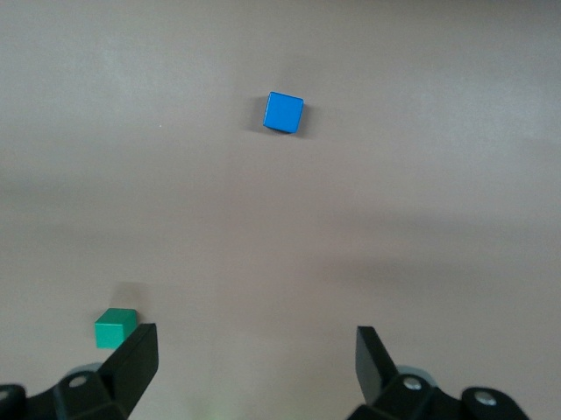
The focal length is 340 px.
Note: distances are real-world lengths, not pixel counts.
direct distance the spot at x=467, y=54–the spot at x=21, y=314: 872 mm
camera range to the spot at x=21, y=314: 608 mm
the spot at x=83, y=79 depth estimate: 517 mm
distance from camera to the spot at x=98, y=15: 496 mm
